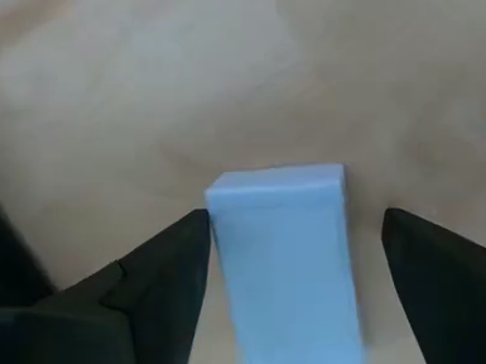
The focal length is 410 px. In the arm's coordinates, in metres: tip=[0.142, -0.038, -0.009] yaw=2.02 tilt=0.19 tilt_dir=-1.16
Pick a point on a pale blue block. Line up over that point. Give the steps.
Pale blue block: pixel (282, 262)
Spot straight below the gripper: (296, 222)
Gap right in the picture ≈ -0.003 m
Gap up in the picture ≈ -0.009 m
Picture right, in the arm's axes = (cos(yaw), sin(yaw)) = (cos(2.02), sin(2.02)) = (-0.434, 0.901)
Picture up, in the arm's axes = (-sin(yaw), cos(yaw)) = (-0.901, -0.434)
Move = gap right × picture right + gap up × picture up = -0.003 × (-0.434, 0.901) + (-0.009) × (-0.901, -0.434) = (0.009, 0.001) m
Goal = tip + move = (0.142, -0.038) + (0.009, 0.001) = (0.151, -0.037) m
Length of the move = √(0.009² + 0.001²) = 0.009 m
Lined up before moving (within 0.02 m)? 0.009 < 0.02, so yes
